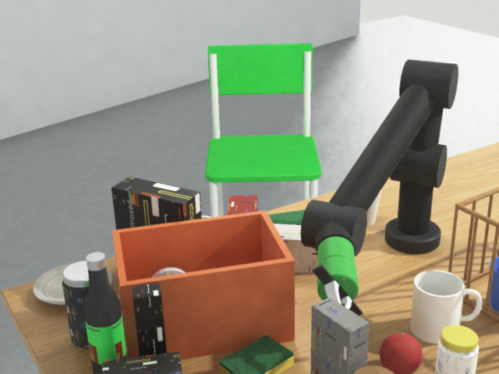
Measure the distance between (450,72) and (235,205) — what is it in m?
0.558

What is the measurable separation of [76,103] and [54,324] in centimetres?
347.9

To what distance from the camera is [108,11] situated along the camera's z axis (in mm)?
4643

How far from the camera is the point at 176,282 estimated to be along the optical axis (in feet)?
3.923

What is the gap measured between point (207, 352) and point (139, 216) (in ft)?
1.086

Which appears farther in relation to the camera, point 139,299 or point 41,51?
point 41,51

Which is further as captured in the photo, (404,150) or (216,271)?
(404,150)

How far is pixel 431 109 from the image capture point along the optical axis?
4.824 ft

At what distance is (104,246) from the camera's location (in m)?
3.125

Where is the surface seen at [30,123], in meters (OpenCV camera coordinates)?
(-1.371, -0.398, 4.472)

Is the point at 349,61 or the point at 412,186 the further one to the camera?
the point at 349,61

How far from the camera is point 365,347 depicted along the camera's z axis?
1.097 metres

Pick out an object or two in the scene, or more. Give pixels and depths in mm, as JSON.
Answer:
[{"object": "jar", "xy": [457, 351], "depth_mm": 1123}, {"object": "sponge", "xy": [258, 358], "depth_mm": 1218}]

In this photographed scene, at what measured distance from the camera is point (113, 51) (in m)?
4.757

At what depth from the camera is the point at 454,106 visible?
15.470 feet

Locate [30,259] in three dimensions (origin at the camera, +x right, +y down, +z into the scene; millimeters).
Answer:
(-931, 310, 3037)

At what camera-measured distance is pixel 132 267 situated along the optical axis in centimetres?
137.9

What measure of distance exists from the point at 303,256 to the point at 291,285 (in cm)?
24.9
